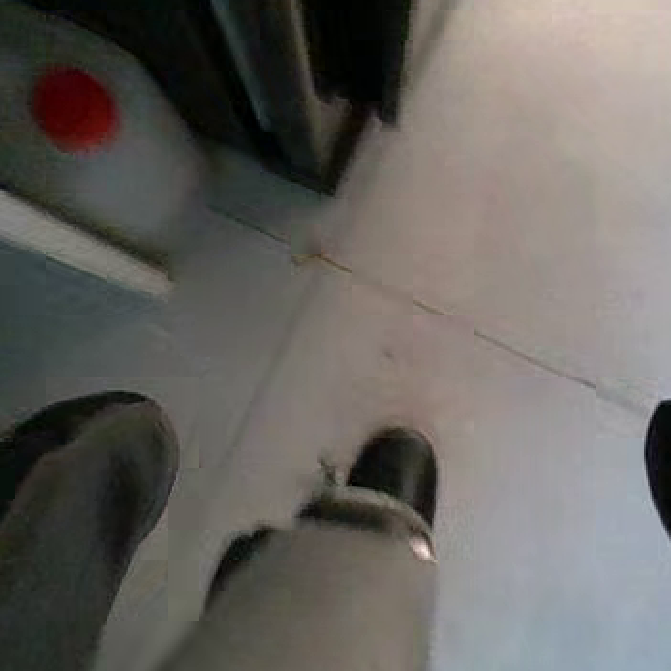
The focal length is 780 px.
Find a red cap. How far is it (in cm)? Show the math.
Pixel: (77, 106)
Edge pixels: (46, 136), (99, 83)
Size in pixels = √((99 - 46)² + (136 - 83)²) = 75 px
Real size ≈ 4.2 cm
Depth = focal length × real size / size in pixels = 780 × 4.2 / 75 = 43.7 cm
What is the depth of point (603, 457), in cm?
62.2
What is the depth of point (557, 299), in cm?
63.0
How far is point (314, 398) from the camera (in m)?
0.639
